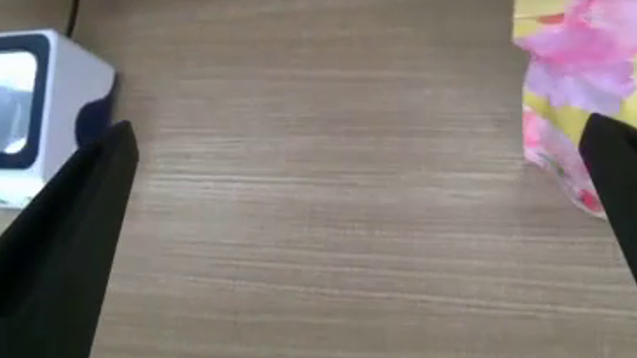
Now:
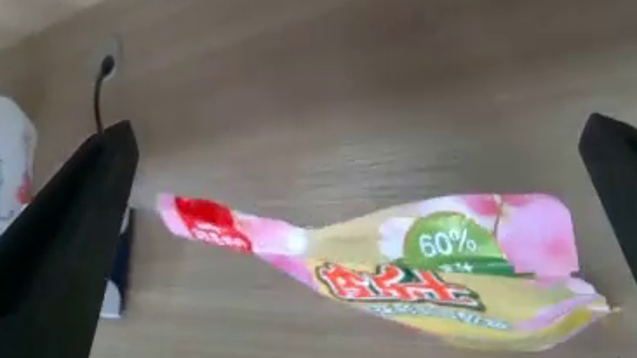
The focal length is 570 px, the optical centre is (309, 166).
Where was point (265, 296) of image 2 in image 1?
[341, 179]
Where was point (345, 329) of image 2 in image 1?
[467, 218]
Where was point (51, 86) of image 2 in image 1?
out of view
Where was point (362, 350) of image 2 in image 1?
[493, 242]
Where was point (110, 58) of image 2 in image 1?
out of view
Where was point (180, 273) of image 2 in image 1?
[199, 151]
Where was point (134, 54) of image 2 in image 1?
out of view
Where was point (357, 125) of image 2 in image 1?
out of view
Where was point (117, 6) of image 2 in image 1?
out of view
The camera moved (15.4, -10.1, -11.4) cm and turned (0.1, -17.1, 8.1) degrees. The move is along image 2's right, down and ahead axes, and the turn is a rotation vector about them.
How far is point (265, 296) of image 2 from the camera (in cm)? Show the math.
Match in image 1: (341, 179)
Lens distortion: small
Without the rotation = (341, 179) rotated by (-0.1, 17.1, -8.1) degrees = (521, 163)
Shift in x = 521 - 265 = 256 px
Pixels from centre = 521 - 309 = 212 px
Depth = (focal length × move right - pixels from centre × move ahead) / shift = (570 × 15.4 - 212 × (-11.4)) / 256 = (8778 - (-2416.8)) / 256 = 11194.8 / 256 = 43.7 cm
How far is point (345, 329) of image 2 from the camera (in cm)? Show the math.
Match in image 1: (467, 218)
Lens distortion: small
Without the rotation = (467, 218) rotated by (-0.1, 17.1, -8.1) degrees = (680, 187)
Shift in x = 680 - 345 = 335 px
Pixels from centre = 680 - 309 = 371 px
Depth = (focal length × move right - pixels from centre × move ahead) / shift = (570 × 15.4 - 371 × (-11.4)) / 335 = (8778 - (-4229.4)) / 335 = 13007.4 / 335 = 38.8 cm
